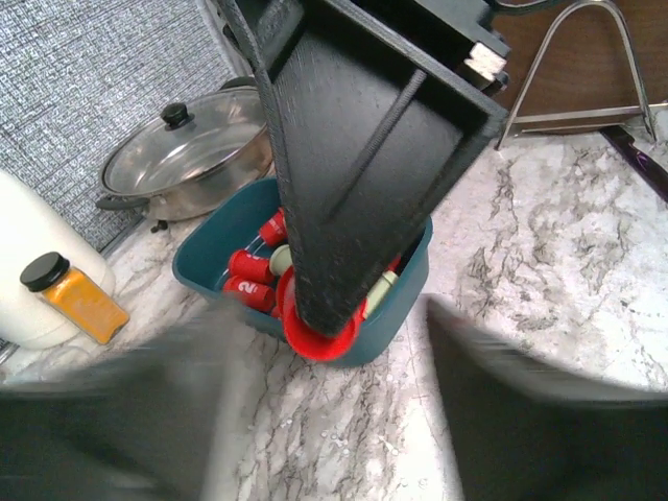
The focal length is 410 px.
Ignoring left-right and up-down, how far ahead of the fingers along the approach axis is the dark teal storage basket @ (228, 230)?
That'd be 23.6 centimetres.

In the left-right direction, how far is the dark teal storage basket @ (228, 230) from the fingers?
I'd say 11.4 centimetres left.

